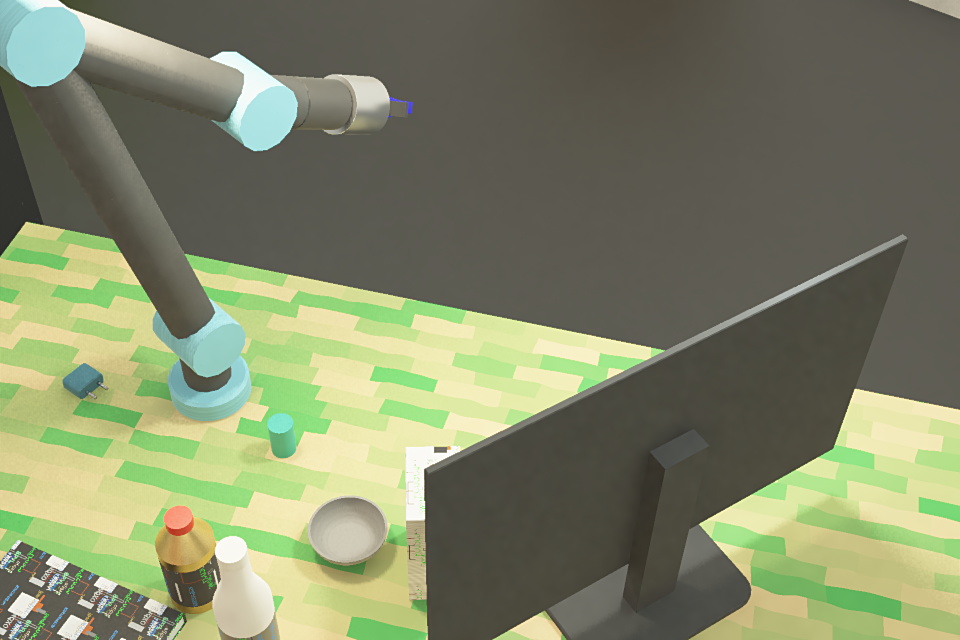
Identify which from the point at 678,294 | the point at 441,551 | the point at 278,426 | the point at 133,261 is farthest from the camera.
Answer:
the point at 678,294

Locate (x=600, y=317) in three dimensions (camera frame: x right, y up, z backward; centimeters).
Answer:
(24.9, 0.5, -265.0)

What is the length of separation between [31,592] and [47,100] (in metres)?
0.571

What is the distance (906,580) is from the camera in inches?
58.62

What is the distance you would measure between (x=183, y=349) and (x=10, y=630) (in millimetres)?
370

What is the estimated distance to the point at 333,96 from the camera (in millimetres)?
1475

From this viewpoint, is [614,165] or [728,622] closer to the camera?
[728,622]

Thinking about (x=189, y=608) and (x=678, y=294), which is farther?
(x=678, y=294)

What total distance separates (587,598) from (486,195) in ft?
5.159

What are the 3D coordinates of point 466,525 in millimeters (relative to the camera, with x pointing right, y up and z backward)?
(-12, -185, -1156)

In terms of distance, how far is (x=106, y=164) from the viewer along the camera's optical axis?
1.288 metres

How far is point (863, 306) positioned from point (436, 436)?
22.27 inches

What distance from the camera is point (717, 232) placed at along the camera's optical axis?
283.3cm

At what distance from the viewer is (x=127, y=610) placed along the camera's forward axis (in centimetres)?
142.4

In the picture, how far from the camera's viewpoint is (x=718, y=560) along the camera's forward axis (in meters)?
1.491

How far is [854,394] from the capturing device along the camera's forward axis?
5.515 feet

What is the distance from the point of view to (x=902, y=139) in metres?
3.069
